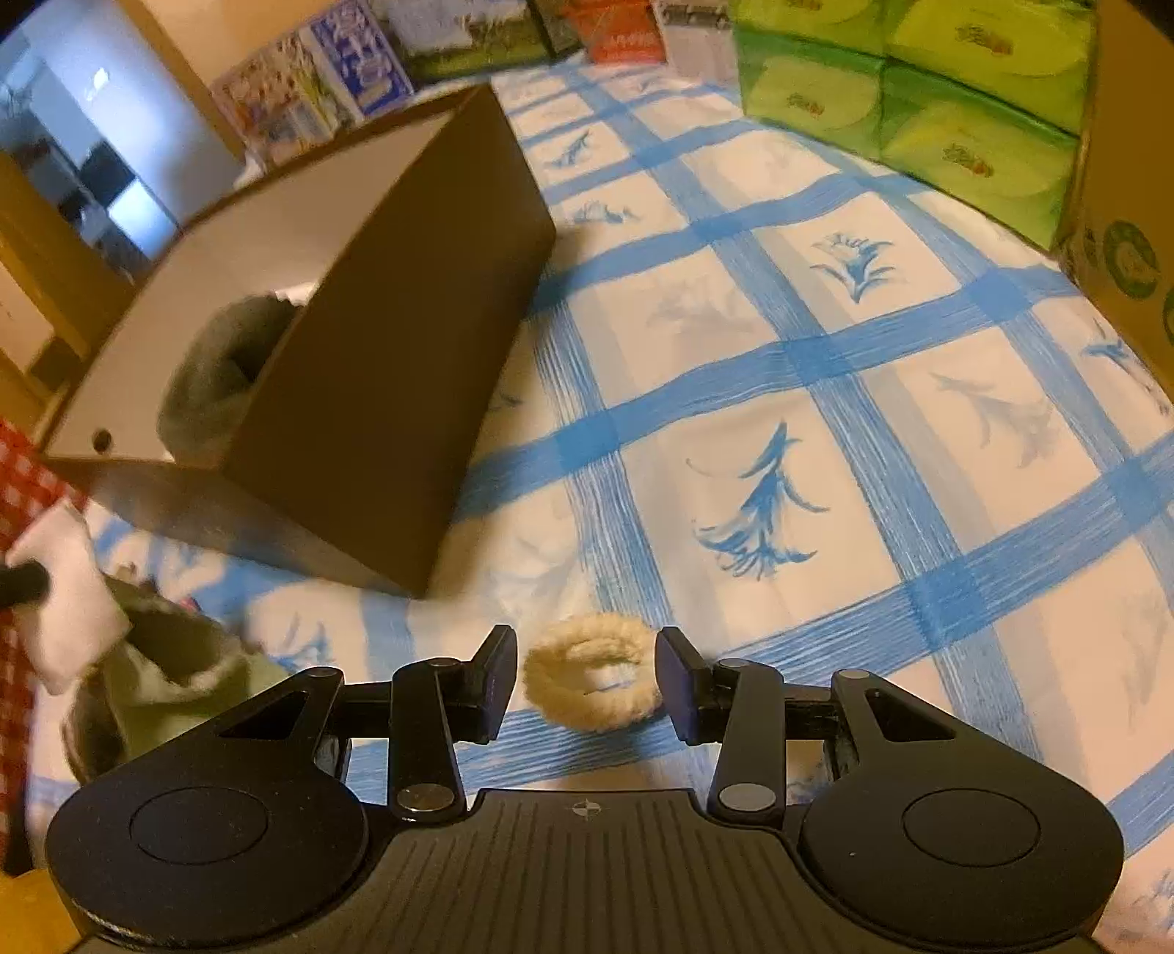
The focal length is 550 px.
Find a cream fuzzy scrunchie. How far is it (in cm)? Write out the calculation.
Location: (596, 641)
Endpoints: (586, 615), (594, 731)
Span in pixels = sqrt((594 - 586)^2 + (731 - 615)^2) = 116 px
Real span ≈ 3.8 cm
Distance from the camera = focal length * real span / span in pixels = 550 * 3.8 / 116 = 18.0 cm
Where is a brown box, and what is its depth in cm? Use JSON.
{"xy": [422, 223], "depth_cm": 19.7}
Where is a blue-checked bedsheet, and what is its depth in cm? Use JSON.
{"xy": [800, 415], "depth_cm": 20.8}
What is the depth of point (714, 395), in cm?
22.4
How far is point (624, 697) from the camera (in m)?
0.168
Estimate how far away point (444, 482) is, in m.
0.231
